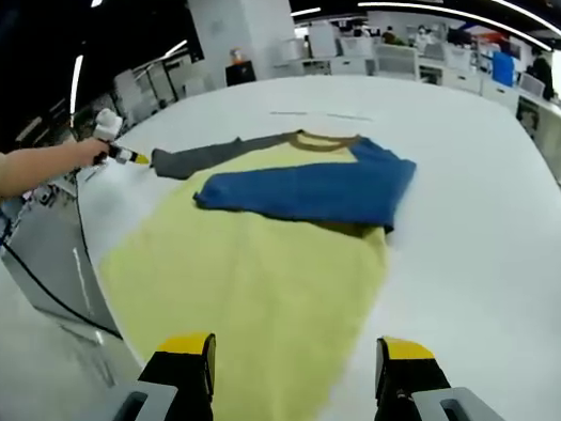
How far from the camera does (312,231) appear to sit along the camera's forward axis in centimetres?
22.9

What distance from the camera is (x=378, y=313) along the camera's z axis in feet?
0.49

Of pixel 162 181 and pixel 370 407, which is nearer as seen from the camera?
pixel 370 407

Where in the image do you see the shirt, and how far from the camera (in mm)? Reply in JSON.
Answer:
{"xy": [255, 267], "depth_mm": 212}

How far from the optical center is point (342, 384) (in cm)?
11.6

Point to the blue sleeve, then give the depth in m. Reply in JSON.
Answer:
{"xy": [308, 189], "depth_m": 0.278}

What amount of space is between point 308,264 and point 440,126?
16.66 inches

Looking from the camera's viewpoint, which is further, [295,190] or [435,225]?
[295,190]

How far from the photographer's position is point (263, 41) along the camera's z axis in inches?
90.60

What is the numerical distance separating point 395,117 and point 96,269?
0.65 m

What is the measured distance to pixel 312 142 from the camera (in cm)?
38.2

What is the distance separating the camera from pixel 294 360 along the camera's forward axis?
0.14 metres

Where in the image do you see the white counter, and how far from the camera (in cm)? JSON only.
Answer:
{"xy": [470, 172], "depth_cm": 24.5}

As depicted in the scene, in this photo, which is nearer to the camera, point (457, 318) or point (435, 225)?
point (457, 318)

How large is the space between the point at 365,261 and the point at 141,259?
10.89 inches

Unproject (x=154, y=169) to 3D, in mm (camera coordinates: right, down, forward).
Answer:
(-319, -110, 507)

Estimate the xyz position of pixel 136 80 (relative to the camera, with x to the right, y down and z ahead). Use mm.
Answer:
(-3281, -3055, 3781)

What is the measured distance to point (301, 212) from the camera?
25.1 centimetres

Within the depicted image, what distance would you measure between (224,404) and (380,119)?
1.735 ft

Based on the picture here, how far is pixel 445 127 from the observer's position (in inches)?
14.27
